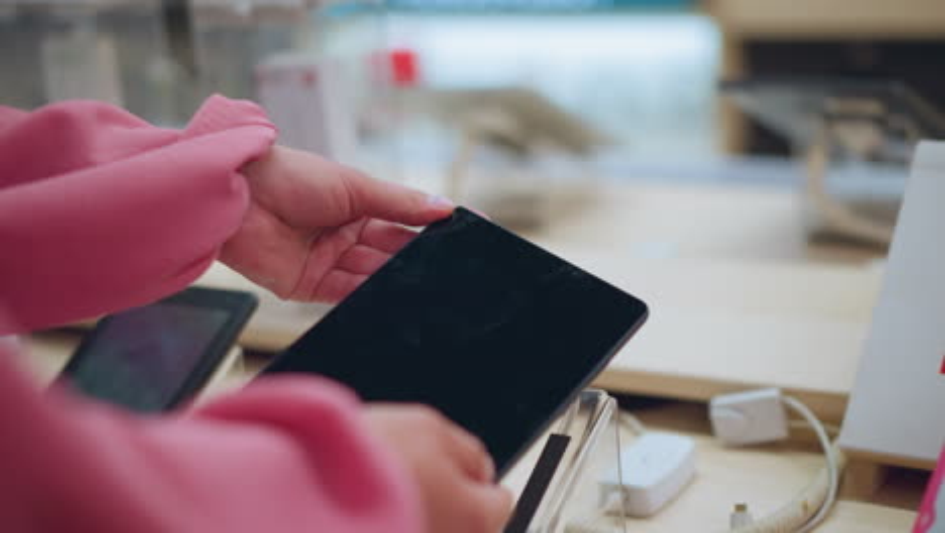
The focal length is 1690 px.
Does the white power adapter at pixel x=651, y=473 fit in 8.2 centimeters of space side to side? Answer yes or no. yes
